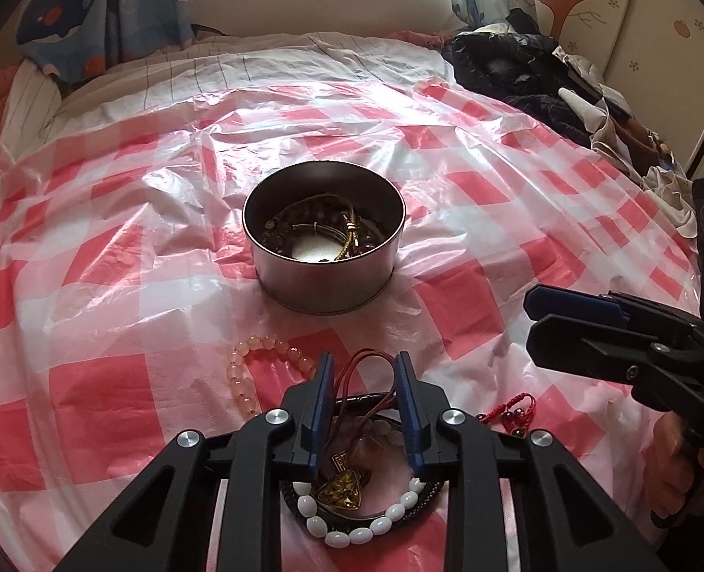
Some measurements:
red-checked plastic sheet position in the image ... (123, 261)
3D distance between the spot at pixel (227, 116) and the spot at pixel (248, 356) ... 33.0 cm.
